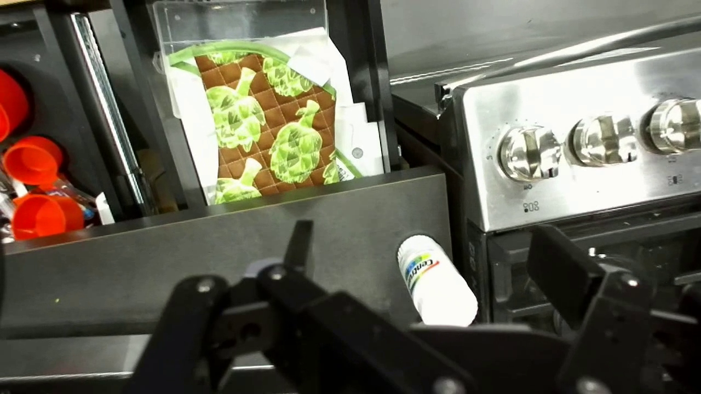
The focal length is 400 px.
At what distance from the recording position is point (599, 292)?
10.5 centimetres

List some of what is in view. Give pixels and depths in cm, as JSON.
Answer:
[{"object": "artichoke-print oven mitt", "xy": [268, 126], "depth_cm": 46.1}, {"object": "white bottle", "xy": [438, 282], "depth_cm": 36.2}, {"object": "dark countertop", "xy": [356, 236], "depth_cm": 43.8}]

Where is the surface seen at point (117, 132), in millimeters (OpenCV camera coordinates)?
(-284, -79, 490)

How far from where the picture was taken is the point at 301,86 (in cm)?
44.8

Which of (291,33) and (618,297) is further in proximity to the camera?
(291,33)

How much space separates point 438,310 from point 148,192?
0.396 m

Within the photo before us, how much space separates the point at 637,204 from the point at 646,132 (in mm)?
66

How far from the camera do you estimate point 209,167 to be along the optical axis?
0.476 metres

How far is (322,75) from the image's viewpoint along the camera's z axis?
1.431ft

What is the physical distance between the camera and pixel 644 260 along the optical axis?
41.2 cm

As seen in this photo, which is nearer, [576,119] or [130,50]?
[576,119]

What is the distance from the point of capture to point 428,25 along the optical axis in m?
1.153

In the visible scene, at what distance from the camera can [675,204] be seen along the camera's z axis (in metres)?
0.374

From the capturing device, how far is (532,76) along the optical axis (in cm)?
35.6

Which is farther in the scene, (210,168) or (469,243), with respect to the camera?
(210,168)

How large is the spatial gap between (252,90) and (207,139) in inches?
3.13

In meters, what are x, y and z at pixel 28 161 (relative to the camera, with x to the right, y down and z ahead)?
(-0.396, -0.044, 0.494)

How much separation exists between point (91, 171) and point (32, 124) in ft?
0.287
